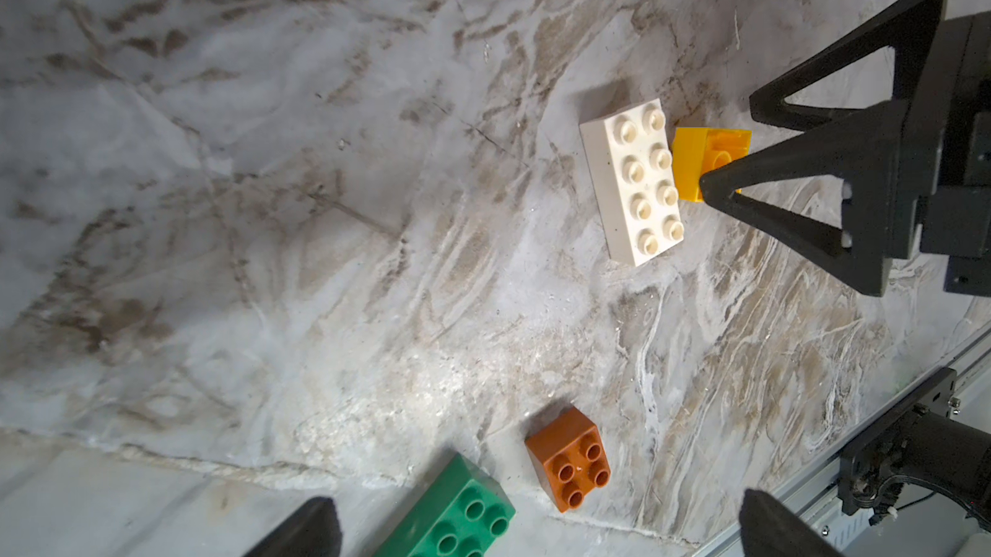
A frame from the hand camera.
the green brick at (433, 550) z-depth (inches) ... 7
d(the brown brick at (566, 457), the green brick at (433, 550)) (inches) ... 3
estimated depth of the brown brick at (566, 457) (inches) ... 8
